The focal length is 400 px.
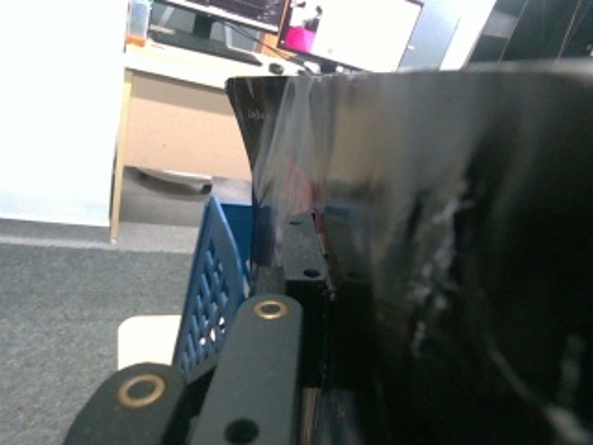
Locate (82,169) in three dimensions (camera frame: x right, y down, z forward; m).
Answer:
(-0.769, -0.190, 1.415)

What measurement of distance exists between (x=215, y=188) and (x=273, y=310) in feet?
7.015

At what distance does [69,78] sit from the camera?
4.093 ft

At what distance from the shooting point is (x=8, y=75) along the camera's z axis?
3.895ft

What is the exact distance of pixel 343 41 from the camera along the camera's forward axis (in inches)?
73.44

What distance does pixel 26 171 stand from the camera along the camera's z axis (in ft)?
4.443

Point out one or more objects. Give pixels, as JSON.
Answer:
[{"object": "glossy dark magazine", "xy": [486, 260]}]

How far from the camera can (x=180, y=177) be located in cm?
206.5

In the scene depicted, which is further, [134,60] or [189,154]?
[189,154]

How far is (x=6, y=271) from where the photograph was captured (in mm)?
1302

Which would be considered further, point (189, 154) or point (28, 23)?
point (189, 154)

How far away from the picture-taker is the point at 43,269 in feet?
4.453

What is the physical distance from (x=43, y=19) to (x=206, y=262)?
1.282m

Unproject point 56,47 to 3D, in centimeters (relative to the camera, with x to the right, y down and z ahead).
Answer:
(-73.0, -53.3, 119.1)

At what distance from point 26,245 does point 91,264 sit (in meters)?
0.243

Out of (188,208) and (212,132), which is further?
(188,208)

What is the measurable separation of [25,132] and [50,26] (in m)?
0.352

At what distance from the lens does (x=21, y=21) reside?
3.702ft
